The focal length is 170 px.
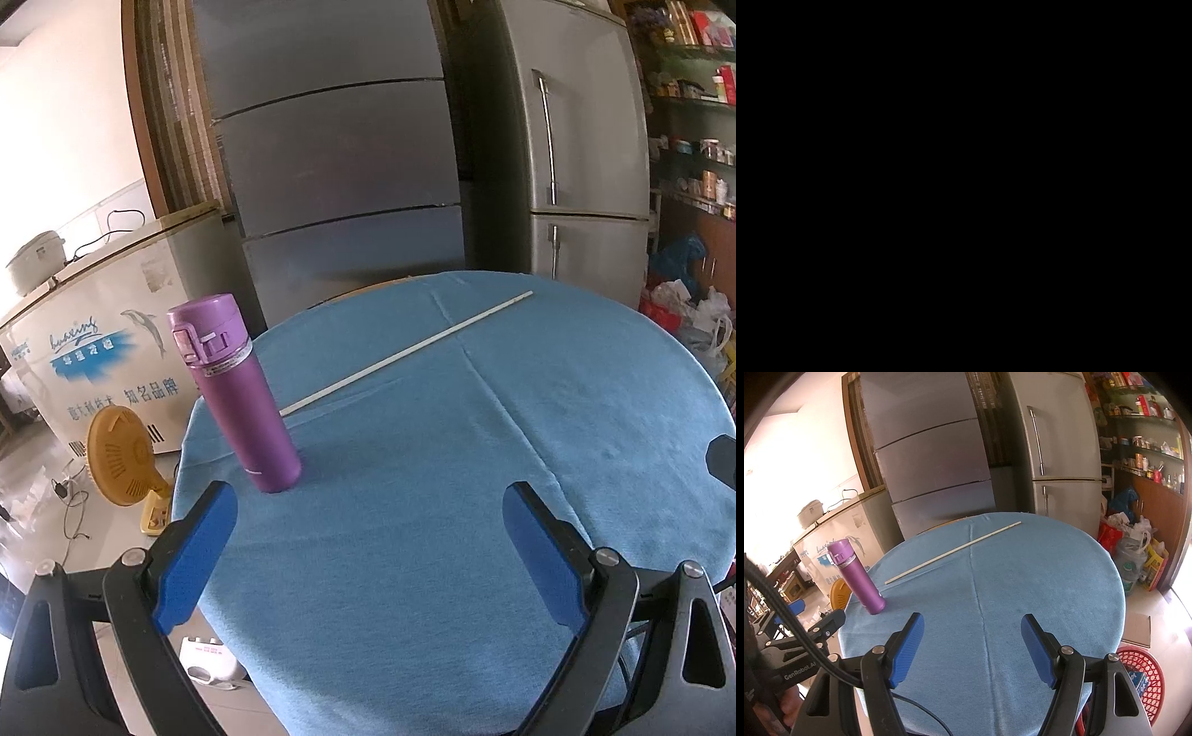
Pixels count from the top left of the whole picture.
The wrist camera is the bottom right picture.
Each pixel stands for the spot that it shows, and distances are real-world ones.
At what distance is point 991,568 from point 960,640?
0.224 metres

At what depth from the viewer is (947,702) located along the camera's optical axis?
21.6 centimetres

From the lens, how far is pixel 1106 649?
0.214 meters

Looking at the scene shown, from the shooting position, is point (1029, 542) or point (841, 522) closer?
point (1029, 542)

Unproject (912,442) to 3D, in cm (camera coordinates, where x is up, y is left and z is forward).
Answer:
(63.4, 28.9, 65.3)

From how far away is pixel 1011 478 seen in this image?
1378mm

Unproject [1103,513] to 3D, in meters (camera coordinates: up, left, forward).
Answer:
(0.423, -1.020, 0.981)

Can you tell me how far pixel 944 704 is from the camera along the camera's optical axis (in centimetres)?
21.3

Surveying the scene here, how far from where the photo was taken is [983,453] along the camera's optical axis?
0.714 m

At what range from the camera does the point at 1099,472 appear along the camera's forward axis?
28.83 inches

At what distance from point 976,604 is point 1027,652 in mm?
161

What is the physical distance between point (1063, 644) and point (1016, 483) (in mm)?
1354

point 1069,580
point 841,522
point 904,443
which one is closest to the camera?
point 1069,580

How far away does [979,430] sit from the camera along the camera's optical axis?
0.634m

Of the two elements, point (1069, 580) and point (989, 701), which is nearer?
point (989, 701)

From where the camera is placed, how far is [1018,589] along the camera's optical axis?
15.38 inches

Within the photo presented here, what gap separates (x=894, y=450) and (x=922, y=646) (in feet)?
2.936
